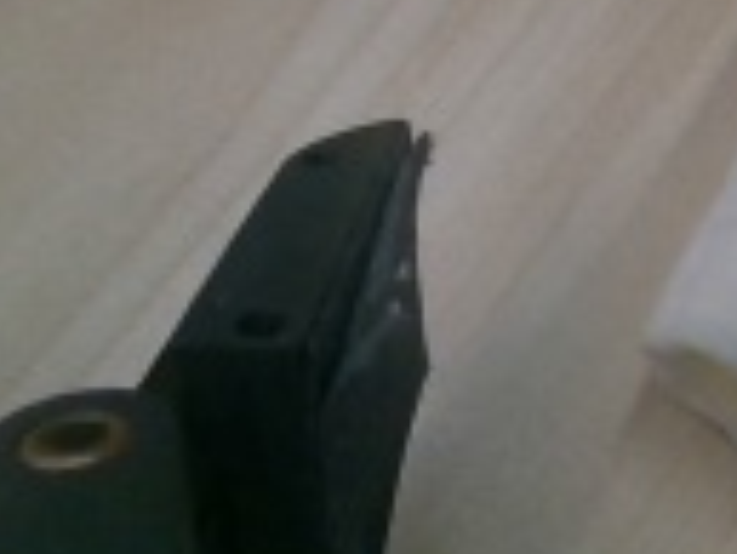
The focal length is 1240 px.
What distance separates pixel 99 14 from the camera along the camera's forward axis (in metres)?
0.162

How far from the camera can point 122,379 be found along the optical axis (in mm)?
144

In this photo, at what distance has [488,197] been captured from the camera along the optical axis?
0.153 meters

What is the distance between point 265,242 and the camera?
86 mm

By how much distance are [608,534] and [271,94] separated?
6.7 cm

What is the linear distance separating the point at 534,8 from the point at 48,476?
0.111 metres

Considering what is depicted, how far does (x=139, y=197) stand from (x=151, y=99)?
13 mm

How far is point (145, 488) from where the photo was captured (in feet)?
0.225

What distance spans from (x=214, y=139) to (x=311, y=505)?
87mm

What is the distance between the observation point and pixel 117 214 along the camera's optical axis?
15.2 centimetres

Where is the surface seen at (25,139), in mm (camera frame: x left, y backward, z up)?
(40, -155, 17)

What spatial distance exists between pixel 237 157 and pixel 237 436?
8.3cm

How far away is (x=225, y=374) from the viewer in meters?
0.075

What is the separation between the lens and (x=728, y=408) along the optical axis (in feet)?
0.449

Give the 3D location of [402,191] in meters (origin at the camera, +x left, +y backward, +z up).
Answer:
(-0.003, -0.095, 0.007)

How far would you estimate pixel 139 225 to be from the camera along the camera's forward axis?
151 millimetres

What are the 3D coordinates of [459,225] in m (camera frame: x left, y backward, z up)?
(-0.011, -0.151, 0.006)
